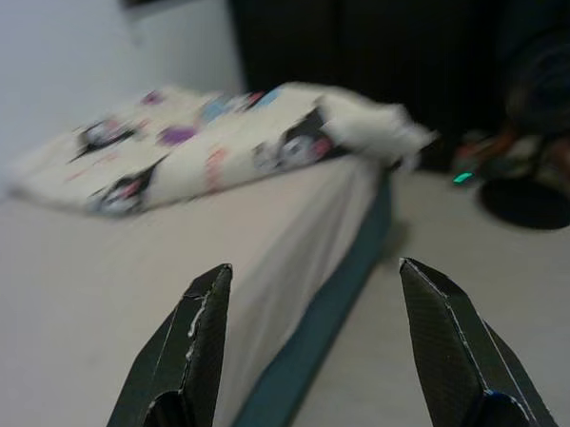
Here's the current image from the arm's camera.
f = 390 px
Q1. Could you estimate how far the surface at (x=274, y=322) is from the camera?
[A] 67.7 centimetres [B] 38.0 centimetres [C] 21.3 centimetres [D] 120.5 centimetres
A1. [A] 67.7 centimetres

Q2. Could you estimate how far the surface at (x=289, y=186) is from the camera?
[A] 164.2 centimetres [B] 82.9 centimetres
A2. [B] 82.9 centimetres

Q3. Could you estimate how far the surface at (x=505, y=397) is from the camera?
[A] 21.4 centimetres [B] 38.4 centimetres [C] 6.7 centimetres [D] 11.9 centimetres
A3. [C] 6.7 centimetres

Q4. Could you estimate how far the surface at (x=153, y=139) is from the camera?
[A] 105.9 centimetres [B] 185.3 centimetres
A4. [A] 105.9 centimetres

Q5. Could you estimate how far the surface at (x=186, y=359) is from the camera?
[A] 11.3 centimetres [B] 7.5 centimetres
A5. [B] 7.5 centimetres

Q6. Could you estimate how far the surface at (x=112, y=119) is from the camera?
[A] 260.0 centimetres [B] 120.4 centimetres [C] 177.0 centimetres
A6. [B] 120.4 centimetres

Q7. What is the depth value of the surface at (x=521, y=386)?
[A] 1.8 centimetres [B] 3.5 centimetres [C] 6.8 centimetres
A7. [C] 6.8 centimetres

